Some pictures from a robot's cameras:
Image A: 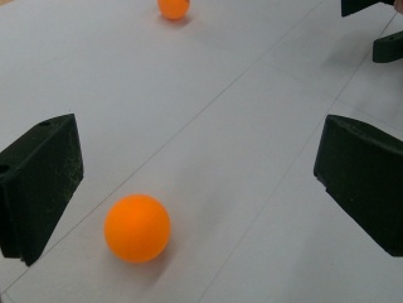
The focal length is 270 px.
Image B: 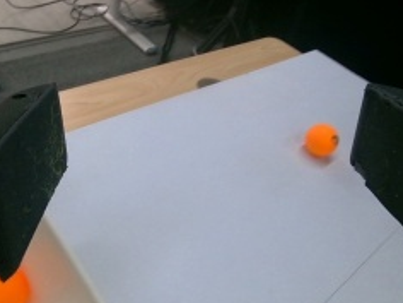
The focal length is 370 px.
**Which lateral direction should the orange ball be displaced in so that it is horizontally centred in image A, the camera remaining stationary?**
Right

